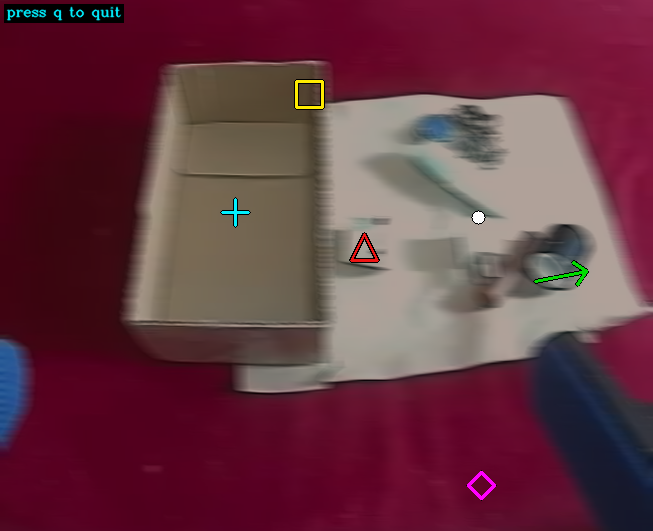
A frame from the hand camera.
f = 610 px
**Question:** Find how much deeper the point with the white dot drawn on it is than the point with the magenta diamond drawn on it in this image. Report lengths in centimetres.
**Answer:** It's 8.6 cm farther away.

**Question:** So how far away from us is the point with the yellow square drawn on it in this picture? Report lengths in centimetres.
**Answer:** I'd estimate 46.7 cm.

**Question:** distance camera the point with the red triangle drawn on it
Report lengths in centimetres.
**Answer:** Roughly 42.6 cm.

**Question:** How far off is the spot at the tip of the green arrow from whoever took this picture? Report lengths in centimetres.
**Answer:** It's 44.6 cm away.

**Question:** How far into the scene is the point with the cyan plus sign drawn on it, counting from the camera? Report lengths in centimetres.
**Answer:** About 45.8 cm.

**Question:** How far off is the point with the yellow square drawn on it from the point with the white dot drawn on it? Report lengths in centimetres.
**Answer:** roughly 16.3 cm

